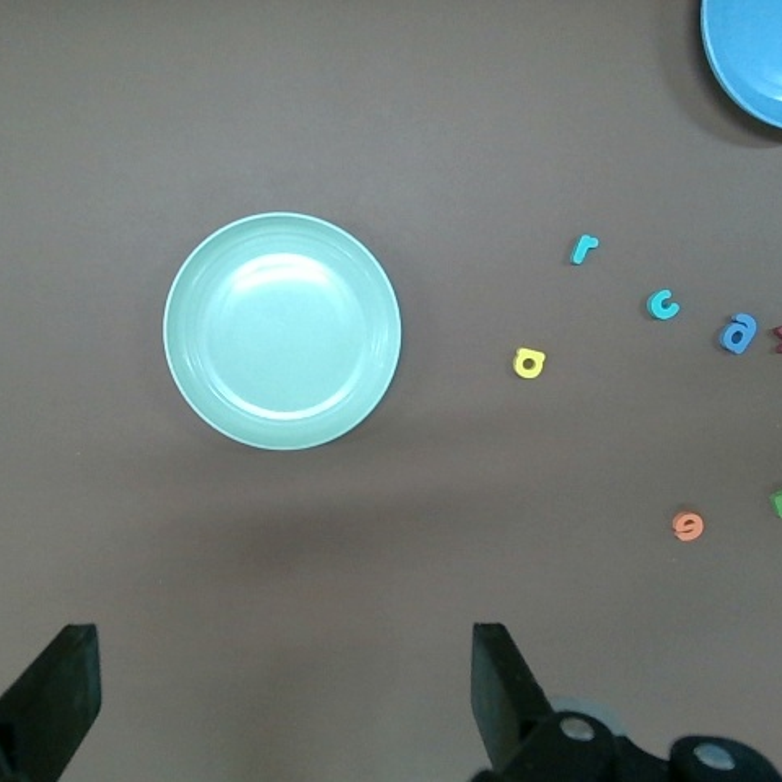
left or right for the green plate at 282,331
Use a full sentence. Relative to the end effector, the green plate at 282,331 falls on the left.
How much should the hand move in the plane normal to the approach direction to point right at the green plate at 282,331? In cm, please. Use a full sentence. To line the gripper up with the green plate at 282,331 in its own frame, it should move 2.9 centimetres to the left and 8.6 centimetres up.
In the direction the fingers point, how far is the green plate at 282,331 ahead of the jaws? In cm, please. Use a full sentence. The green plate at 282,331 lies ahead of the gripper tips, along the gripper axis, by 39.0 centimetres.
